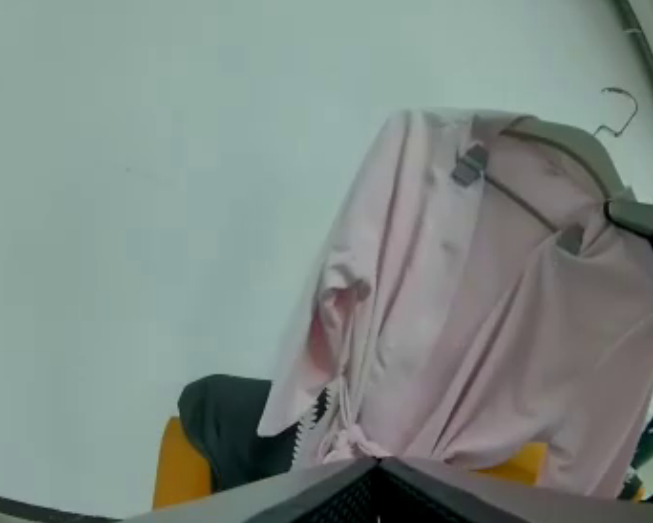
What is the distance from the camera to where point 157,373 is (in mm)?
549

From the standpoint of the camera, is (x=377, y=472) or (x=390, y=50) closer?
(x=377, y=472)

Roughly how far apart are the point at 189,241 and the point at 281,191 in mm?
205

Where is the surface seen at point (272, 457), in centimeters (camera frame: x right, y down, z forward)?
(-13.8, 43.6, 56.2)

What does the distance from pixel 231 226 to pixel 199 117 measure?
0.22m

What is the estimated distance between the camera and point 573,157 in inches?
10.65

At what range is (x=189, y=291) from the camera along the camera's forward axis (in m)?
0.56

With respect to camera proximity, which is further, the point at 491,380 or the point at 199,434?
the point at 199,434

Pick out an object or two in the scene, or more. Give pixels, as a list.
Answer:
- cloth (506, 331)

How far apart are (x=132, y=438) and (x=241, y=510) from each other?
699mm

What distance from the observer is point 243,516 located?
5.8cm

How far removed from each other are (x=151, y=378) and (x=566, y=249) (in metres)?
0.75

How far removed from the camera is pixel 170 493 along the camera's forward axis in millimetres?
394

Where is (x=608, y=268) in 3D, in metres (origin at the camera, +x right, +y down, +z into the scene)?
(0.309, -0.007, 0.234)

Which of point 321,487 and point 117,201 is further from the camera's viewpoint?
point 117,201

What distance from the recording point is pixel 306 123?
604 mm

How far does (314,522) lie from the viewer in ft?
0.19

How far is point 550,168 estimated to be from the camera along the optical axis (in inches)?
11.41
